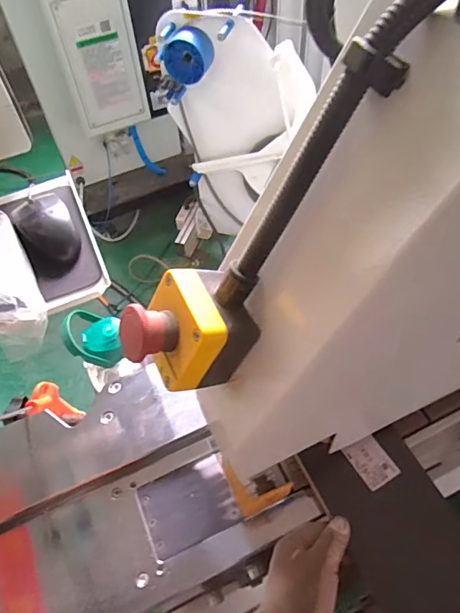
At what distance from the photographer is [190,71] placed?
52.96 inches

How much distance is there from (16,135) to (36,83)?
1.346 metres

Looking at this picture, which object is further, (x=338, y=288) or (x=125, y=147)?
(x=125, y=147)

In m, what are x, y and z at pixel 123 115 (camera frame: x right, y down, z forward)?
(-0.402, -0.722, 1.713)

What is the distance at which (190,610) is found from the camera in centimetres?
72.2

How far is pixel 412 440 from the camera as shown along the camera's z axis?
56.0 cm

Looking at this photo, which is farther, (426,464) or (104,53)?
(104,53)

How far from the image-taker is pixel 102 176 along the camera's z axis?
195.3 centimetres

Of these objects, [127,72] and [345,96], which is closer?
[345,96]

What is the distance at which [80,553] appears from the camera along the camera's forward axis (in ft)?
1.587

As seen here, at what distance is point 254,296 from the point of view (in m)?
0.320

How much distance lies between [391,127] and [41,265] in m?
0.400

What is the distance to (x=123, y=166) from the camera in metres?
1.960

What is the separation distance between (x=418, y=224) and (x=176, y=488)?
413 millimetres

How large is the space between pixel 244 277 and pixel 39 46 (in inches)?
65.90

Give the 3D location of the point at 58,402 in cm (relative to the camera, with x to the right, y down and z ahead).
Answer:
(-23.8, 13.4, 62.9)

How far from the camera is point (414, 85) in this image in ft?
0.739

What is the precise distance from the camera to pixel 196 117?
1558 mm

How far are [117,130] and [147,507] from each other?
5.533ft

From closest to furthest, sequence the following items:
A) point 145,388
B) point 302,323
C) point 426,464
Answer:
point 302,323
point 145,388
point 426,464

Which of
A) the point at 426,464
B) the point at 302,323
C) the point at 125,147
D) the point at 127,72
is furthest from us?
the point at 125,147

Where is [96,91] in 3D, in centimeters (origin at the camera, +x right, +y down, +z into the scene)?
(-47.1, -75.9, 159.8)

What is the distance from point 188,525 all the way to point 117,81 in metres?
1.570
